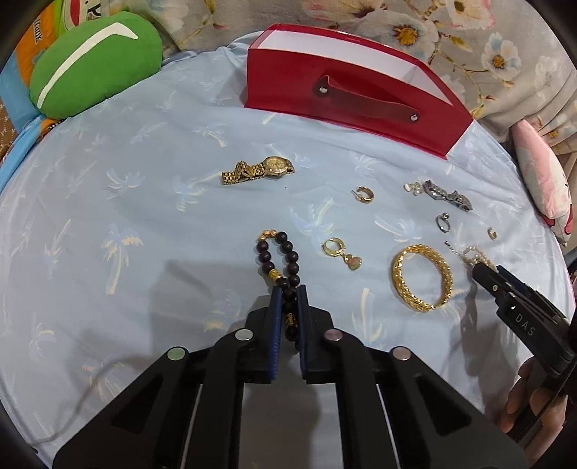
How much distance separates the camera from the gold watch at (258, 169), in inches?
7.4 inches
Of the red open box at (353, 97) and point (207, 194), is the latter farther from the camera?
no
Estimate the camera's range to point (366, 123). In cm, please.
26.2 centimetres
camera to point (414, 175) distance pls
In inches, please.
9.2 inches
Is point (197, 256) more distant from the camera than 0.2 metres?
no
